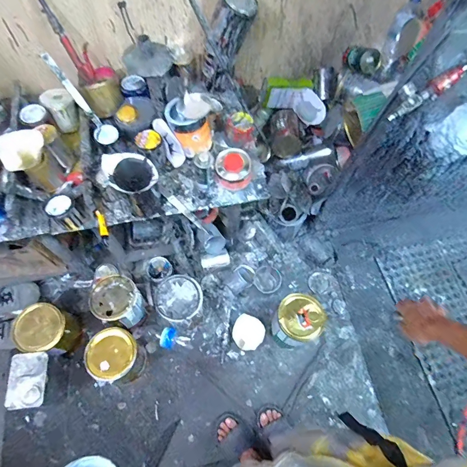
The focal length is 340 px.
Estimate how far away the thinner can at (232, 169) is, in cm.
93.1
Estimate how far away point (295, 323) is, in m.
1.14
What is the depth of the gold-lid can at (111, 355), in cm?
115.1
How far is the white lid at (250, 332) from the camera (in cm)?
122.5
